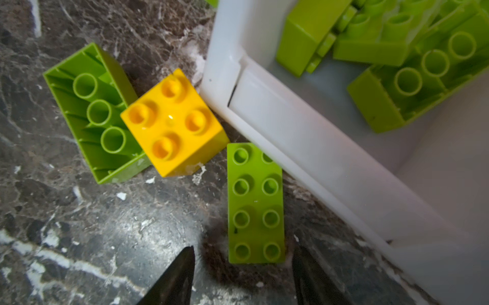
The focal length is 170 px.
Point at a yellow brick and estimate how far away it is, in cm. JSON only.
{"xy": [172, 123], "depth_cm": 7.1}
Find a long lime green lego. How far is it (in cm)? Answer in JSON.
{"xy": [255, 193], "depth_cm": 9.6}
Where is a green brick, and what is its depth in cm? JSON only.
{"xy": [393, 93], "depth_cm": 8.6}
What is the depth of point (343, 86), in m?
0.108
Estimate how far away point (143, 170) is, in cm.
10.9
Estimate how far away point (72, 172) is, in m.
0.110
